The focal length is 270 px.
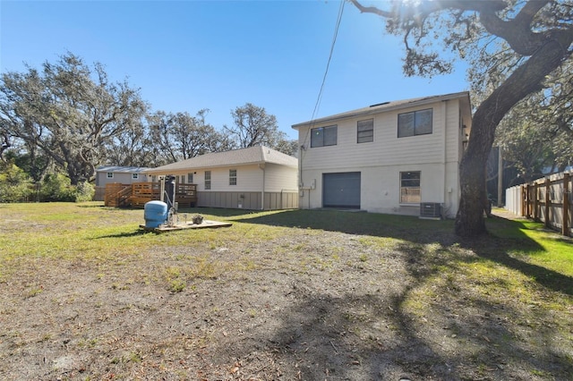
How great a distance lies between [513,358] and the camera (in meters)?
2.21

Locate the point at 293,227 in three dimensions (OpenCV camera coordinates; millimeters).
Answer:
(229, 1268, 9180)

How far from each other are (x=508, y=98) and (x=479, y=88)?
23.4 feet

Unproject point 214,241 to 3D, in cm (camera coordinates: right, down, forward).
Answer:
(-182, 128, 680)

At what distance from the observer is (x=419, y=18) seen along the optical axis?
8.84 meters

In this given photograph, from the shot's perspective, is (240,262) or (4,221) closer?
(240,262)

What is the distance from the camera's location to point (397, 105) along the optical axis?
40.0 ft

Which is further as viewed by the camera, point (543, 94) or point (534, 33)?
point (543, 94)

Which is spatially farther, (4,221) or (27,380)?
(4,221)

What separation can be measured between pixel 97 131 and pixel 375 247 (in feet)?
101

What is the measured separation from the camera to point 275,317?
2893mm

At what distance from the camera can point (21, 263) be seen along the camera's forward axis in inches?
189

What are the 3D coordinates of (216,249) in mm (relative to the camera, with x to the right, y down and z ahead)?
(-1541, 1306, 5898)

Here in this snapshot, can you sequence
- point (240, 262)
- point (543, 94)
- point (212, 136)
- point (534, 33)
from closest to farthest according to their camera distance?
point (240, 262) < point (534, 33) < point (543, 94) < point (212, 136)

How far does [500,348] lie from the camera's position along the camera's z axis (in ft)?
7.70

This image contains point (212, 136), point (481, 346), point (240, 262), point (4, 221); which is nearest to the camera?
point (481, 346)

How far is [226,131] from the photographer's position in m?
39.9

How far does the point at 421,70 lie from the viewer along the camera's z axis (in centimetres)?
1076

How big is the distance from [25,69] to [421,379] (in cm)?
3672

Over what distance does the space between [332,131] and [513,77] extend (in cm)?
874

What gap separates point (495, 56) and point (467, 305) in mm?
11892

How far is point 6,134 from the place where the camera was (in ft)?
88.2

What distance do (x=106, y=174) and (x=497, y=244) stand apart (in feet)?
121
